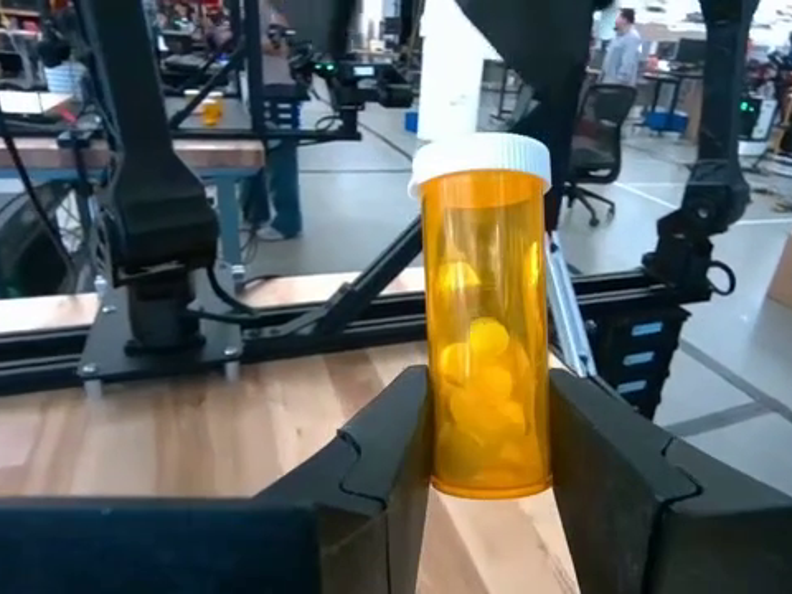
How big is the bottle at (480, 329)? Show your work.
Actual size ≈ 6.4 cm
Opposite edges: (480, 134), (480, 497)
Size in pixels = 497 - 134 = 363 px
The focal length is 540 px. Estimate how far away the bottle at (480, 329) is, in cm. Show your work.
Distance from the camera = focal length * actual size / size in pixels = 540 * 6.4 / 363 = 9.5 cm
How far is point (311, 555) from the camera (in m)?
0.04
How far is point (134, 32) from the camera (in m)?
0.38
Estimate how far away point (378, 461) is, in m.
0.07
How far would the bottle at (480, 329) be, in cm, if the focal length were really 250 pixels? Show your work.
Distance from the camera = focal length * actual size / size in pixels = 250 * 6.4 / 363 = 4.4 cm
